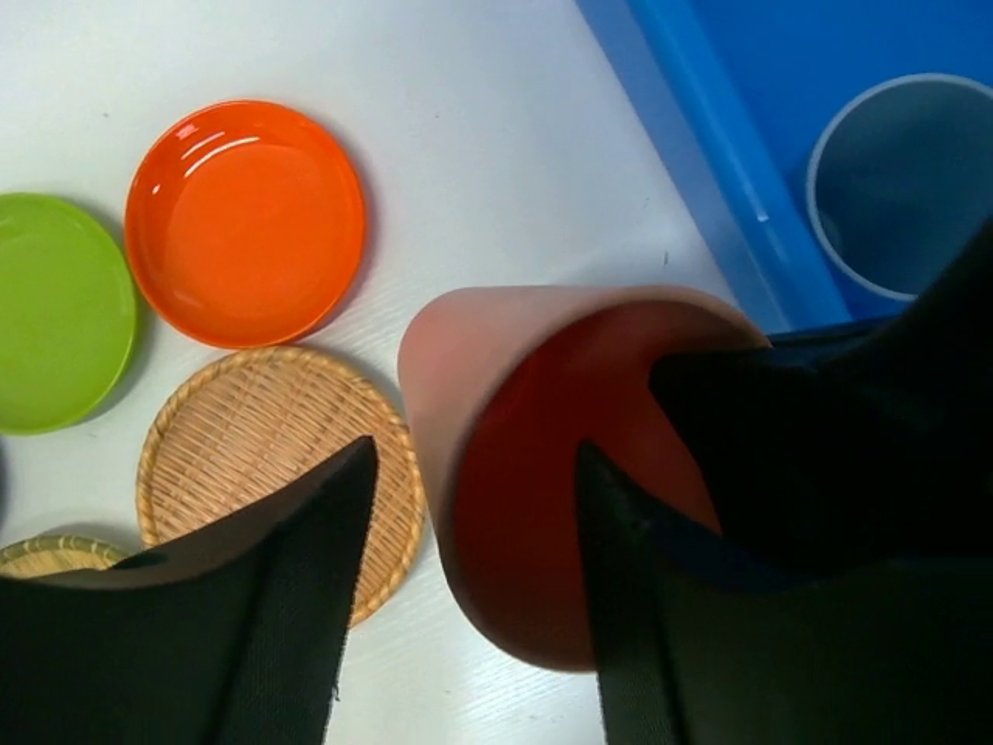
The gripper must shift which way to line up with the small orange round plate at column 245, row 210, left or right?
Easy: left.
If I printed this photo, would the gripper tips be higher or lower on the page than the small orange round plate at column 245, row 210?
In the photo, the gripper tips appear lower than the small orange round plate at column 245, row 210.
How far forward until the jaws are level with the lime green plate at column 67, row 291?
20 centimeters or so.
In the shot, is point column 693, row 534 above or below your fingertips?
Point column 693, row 534 appears below the fingertips in the shot.
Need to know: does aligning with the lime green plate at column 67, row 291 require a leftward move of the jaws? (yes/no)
yes
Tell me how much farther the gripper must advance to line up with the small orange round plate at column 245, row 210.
About 24 centimeters.
